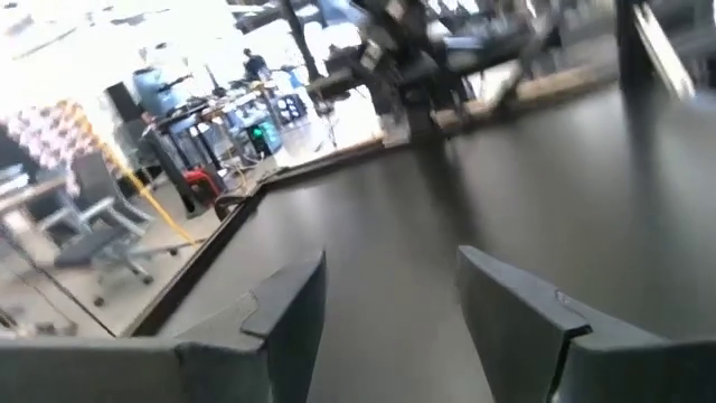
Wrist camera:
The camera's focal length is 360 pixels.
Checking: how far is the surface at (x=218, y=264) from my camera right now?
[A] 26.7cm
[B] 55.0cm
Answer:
B
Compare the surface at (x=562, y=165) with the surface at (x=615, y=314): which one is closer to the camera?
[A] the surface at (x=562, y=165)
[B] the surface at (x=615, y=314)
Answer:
B
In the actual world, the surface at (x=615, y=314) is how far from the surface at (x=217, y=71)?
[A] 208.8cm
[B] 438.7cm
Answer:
B
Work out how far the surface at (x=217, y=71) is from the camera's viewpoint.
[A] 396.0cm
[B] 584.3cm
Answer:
A
